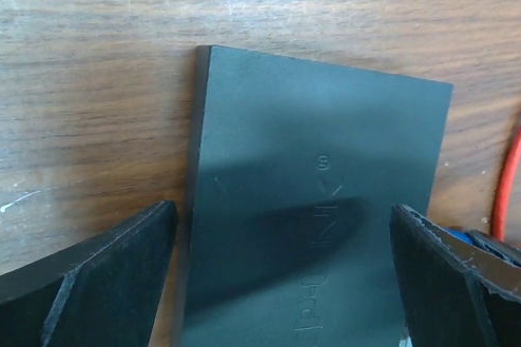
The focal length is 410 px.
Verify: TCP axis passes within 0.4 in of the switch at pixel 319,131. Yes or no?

no

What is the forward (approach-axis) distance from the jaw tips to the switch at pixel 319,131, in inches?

It's 0.8 in.

